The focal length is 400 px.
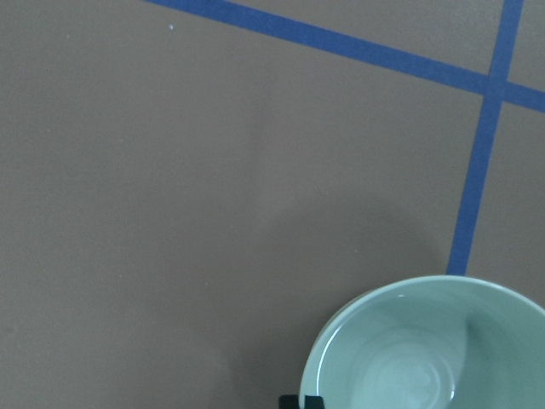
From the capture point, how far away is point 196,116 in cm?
17.8

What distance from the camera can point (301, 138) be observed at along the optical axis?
0.603 feet

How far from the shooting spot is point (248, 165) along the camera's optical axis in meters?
0.181

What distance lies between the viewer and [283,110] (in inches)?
7.19

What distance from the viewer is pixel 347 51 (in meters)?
0.185

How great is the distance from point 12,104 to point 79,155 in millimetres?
35

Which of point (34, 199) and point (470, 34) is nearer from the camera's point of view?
point (34, 199)

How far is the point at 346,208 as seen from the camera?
0.187 metres

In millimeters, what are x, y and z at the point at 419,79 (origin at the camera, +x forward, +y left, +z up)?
(190, -70, 61)

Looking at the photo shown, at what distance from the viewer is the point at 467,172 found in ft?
0.635

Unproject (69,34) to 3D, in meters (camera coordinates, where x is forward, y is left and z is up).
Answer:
(0.171, 0.088, 0.075)

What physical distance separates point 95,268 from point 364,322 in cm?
12.3

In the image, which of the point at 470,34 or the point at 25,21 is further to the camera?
the point at 470,34

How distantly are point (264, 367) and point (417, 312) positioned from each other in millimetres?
75

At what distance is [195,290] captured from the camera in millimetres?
179

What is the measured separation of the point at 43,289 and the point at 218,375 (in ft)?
0.283

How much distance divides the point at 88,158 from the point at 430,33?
169 mm

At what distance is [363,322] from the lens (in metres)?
0.184

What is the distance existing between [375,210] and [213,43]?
0.351 feet

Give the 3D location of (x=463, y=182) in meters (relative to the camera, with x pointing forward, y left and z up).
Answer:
(0.193, -0.093, 0.012)
